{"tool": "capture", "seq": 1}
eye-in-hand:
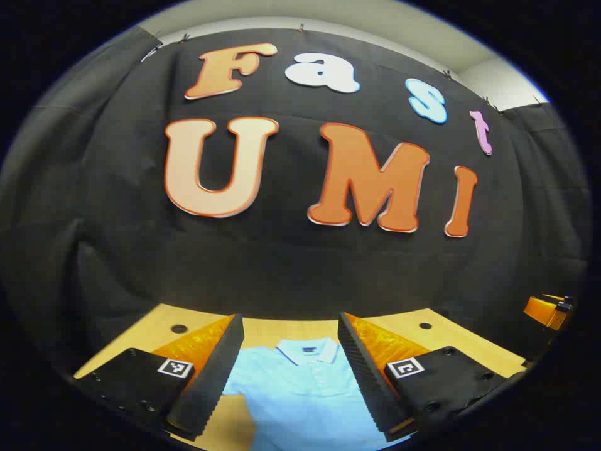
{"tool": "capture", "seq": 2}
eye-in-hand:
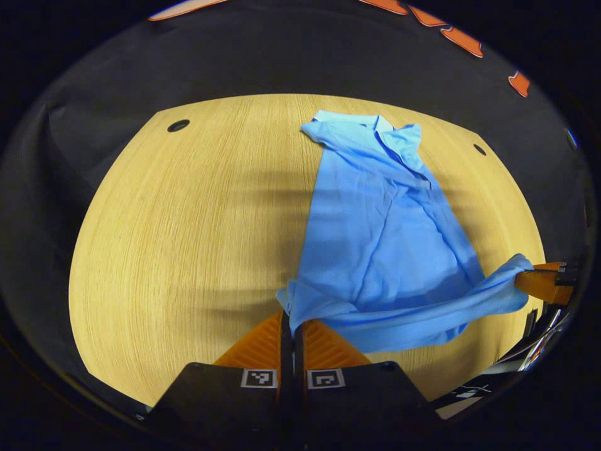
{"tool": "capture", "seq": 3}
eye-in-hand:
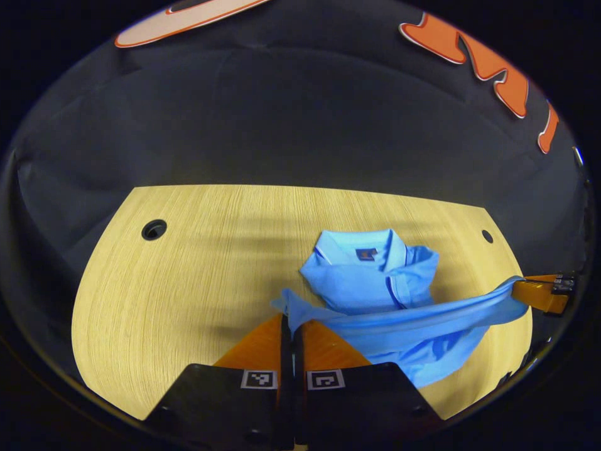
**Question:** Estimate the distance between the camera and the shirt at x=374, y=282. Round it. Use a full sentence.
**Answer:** The estimated depth of the shirt at x=374, y=282 from the camera is 11 inches.

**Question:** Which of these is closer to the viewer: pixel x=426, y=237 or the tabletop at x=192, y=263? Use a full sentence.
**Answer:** Measured from the camera, the closer of pixel x=426, y=237 and the tabletop at x=192, y=263 is the tabletop at x=192, y=263.

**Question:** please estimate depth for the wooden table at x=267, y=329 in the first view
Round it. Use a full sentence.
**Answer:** The distance between the lens and the wooden table at x=267, y=329 in the first view is 22 inches.

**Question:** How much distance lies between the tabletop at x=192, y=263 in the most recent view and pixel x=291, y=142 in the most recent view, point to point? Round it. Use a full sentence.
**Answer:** The direct distance between the tabletop at x=192, y=263 in the most recent view and pixel x=291, y=142 in the most recent view works out to 11 inches.

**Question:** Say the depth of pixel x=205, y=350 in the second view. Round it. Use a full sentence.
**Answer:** The camera is separated from pixel x=205, y=350 in the second view by 6 inches.

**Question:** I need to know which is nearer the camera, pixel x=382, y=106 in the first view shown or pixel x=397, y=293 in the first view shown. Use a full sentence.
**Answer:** Looking at pixel x=382, y=106 in the first view shown and pixel x=397, y=293 in the first view shown, what sits nearer the lens is pixel x=382, y=106 in the first view shown.

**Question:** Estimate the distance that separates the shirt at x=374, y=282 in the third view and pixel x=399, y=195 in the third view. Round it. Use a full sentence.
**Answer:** The 3D distance between the shirt at x=374, y=282 in the third view and pixel x=399, y=195 in the third view comes to 10 inches.

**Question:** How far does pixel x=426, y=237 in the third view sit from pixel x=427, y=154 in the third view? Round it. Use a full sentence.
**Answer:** Taking depth into account, pixel x=427, y=154 in the third view and pixel x=426, y=237 in the third view are 8 inches apart.

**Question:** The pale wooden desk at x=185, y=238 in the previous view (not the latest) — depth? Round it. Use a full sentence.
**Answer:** Seen from the camera, the pale wooden desk at x=185, y=238 in the previous view (not the latest) lies at a depth of 9 inches.

